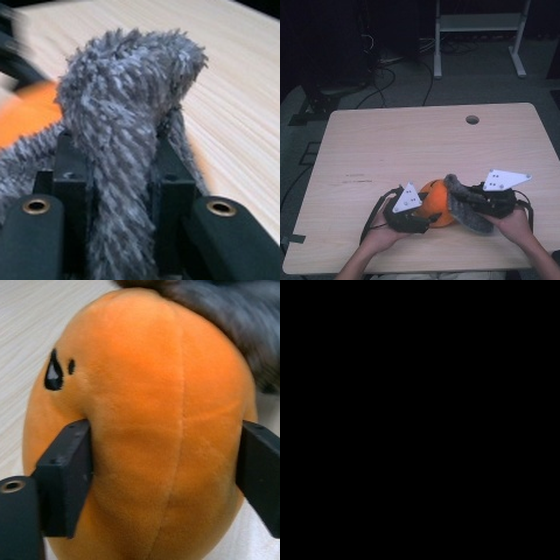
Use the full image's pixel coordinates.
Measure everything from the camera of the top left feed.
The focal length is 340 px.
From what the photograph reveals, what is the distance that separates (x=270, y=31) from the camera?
1.722ft

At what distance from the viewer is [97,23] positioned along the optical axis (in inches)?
19.03

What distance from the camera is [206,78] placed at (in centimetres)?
40.3

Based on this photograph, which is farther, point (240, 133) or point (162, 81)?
point (240, 133)

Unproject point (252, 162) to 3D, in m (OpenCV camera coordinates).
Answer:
(0.092, 0.019, 0.308)

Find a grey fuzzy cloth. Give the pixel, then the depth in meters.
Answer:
[125,87], 0.084 meters

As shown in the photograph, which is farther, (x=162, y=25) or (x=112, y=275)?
(x=162, y=25)

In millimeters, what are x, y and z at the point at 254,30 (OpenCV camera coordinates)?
(161, -159, 523)

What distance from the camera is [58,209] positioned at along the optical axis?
0.216 ft

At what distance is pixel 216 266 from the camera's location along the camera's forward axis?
0.196 feet

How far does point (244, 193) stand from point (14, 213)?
23.9 centimetres

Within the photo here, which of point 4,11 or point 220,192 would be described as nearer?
point 4,11

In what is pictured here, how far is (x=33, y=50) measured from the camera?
1.326 ft

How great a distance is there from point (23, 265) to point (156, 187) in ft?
0.11

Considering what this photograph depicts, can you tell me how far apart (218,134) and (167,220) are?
261 millimetres

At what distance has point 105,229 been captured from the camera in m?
0.07

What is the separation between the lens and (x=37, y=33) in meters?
0.44

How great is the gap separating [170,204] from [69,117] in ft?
0.11
